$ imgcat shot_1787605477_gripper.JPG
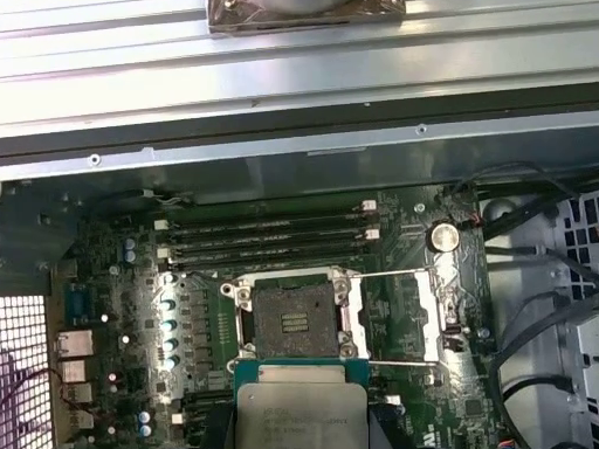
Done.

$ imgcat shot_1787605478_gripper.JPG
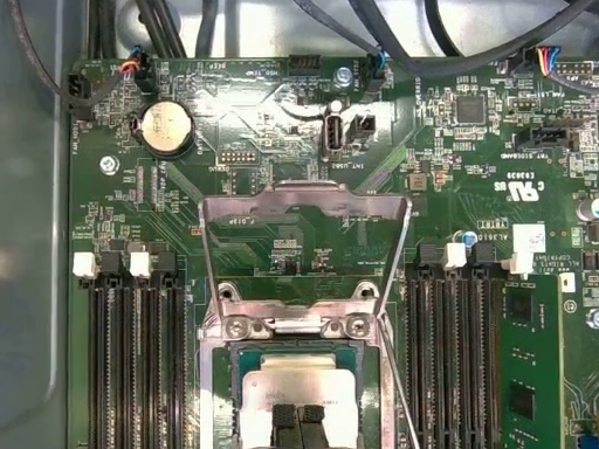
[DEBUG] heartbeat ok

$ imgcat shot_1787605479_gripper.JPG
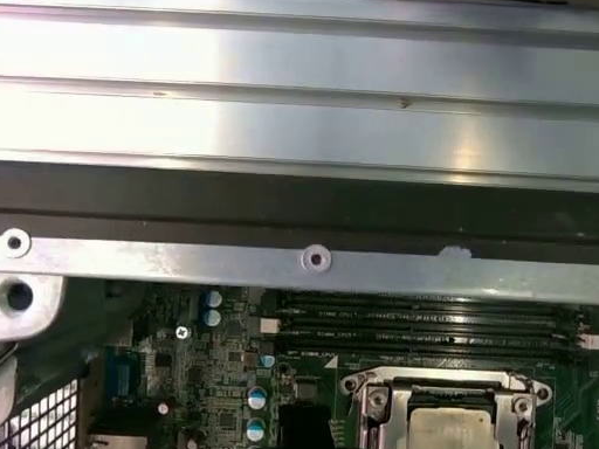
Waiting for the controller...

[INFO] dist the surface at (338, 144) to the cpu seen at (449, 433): 15.6 cm
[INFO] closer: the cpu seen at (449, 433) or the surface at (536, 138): the cpu seen at (449, 433)
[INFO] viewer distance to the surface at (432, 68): 26.3 cm
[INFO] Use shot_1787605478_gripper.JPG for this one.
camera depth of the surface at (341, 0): 21.1 cm
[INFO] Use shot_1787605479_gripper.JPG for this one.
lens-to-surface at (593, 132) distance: 26.8 cm
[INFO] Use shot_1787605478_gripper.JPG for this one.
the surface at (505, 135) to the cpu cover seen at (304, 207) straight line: 8.8 cm
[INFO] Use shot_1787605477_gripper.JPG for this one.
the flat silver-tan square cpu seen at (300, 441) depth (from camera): 15.2 cm
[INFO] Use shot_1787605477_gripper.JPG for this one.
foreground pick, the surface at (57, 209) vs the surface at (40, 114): the surface at (57, 209)
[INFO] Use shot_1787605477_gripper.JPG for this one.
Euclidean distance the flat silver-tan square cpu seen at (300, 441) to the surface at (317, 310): 18.0 cm
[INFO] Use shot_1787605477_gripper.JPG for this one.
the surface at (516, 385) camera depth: 33.7 cm
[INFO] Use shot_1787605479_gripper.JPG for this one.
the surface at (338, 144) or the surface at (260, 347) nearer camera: the surface at (260, 347)
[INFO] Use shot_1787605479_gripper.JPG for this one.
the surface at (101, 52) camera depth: 25.0 cm
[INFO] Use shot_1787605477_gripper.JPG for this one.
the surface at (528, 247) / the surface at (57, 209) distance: 33.2 cm
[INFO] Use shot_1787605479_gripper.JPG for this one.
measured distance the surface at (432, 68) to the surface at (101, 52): 18.2 cm
